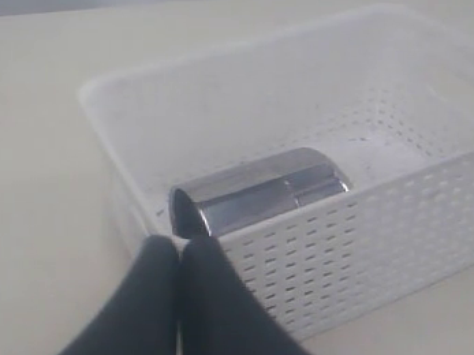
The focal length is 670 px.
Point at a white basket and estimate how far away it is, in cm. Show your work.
Pixel: (437, 127)
Edge pixels: (308, 24), (382, 303)
Size in pixels = √((382 - 308)² + (303 - 24)²) = 289 px
True size ≈ 16.7 cm
Depth = focal length · true size / size in pixels = 670 · 16.7 / 289 = 38.7 cm
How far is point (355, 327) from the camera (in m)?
0.333
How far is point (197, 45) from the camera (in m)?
0.595
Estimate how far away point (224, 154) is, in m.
0.437
